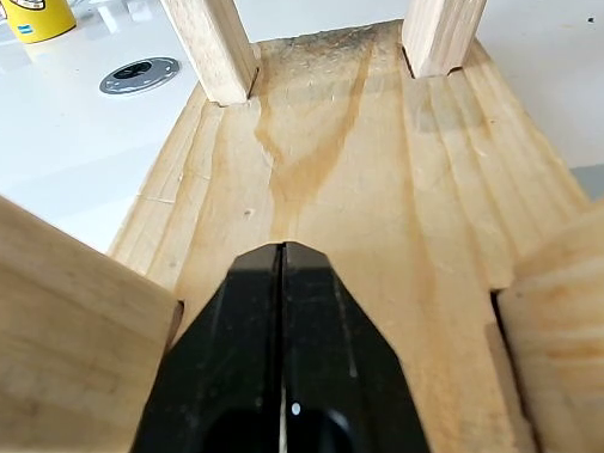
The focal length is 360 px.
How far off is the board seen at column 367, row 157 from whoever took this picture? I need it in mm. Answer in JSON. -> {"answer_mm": 142}
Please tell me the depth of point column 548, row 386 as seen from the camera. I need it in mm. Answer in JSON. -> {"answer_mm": 85}
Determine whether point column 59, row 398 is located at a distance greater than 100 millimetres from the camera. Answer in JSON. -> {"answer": false}
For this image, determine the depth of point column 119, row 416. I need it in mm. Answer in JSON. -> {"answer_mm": 81}
